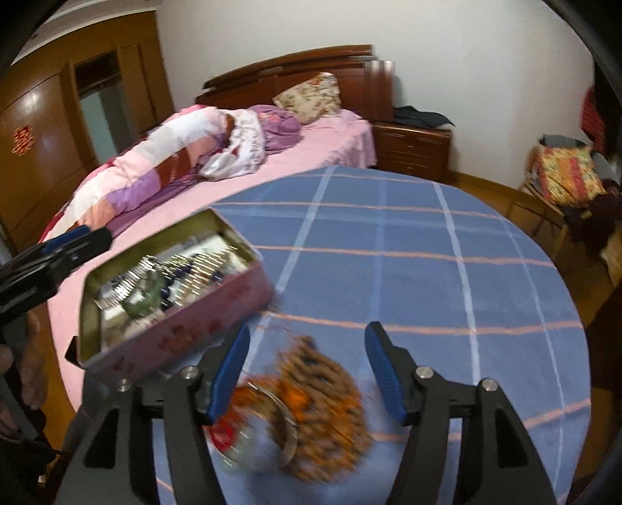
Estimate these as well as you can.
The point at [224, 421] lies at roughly 12.6 centimeters from the camera.
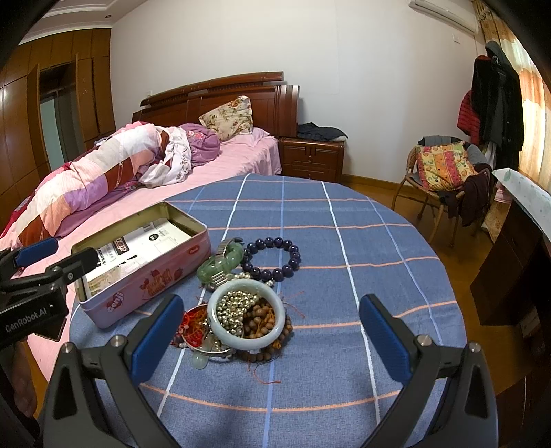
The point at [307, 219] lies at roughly 36.3 centimeters from the camera.
